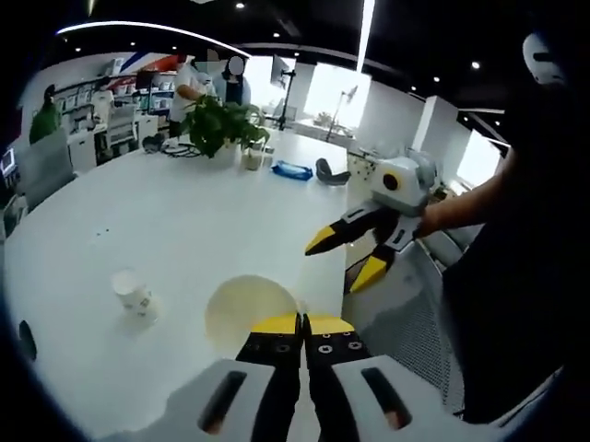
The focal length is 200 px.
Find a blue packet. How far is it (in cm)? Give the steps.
Position in the image: (286, 169)
Endpoints: (273, 165), (312, 176)
Size in the image = sqrt((312 - 273)**2 + (176 - 165)**2) = 41 px
Actual size ~ 17.9 cm
Depth = focal length * actual size / size in the image = 200 * 17.9 / 41 = 87.3 cm
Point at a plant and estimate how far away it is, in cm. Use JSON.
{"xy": [216, 124], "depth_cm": 61.5}
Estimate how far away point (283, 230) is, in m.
0.52
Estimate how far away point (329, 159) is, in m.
1.27
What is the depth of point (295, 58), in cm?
422.9
